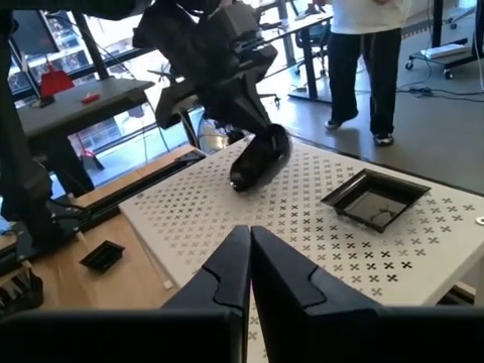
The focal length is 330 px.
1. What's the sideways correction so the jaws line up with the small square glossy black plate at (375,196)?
Close to 12 cm right.
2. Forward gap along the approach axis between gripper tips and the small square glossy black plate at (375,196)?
Approx. 16 cm.
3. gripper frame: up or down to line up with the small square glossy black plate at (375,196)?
It's down in the gripper's frame.
